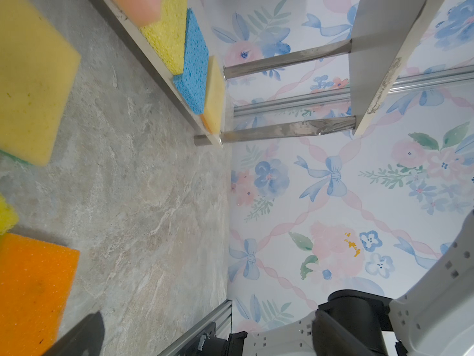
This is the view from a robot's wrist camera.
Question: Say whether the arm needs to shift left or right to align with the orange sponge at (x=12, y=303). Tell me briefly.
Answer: Left, judging by the image.

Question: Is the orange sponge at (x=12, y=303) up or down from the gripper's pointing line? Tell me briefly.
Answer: Move the gripper down.

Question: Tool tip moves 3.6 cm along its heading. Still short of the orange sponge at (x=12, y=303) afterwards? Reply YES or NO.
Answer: YES.

